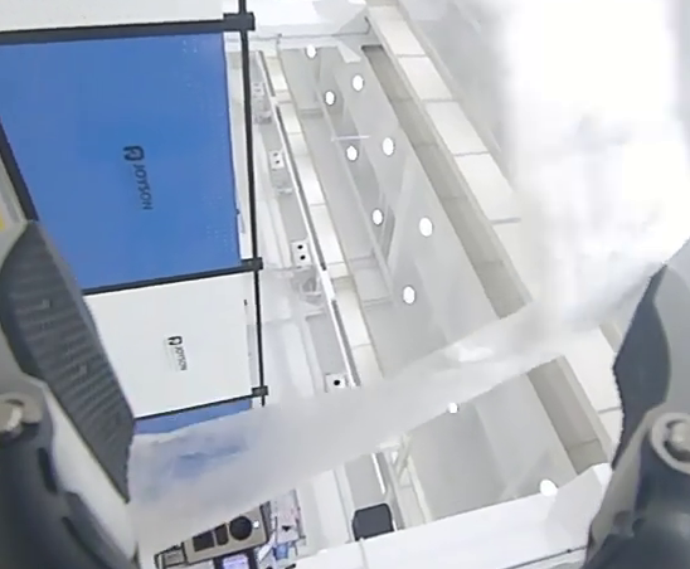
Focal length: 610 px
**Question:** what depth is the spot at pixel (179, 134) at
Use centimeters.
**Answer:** 266.0 centimeters

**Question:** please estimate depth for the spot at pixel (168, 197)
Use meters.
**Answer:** 2.907 meters

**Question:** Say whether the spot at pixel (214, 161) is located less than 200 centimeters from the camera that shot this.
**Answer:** no

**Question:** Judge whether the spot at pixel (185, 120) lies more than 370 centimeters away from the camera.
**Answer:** no

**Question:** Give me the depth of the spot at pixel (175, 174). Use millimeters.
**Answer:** 2815 millimeters

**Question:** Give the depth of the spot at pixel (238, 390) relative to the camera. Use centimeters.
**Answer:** 420.1 centimeters

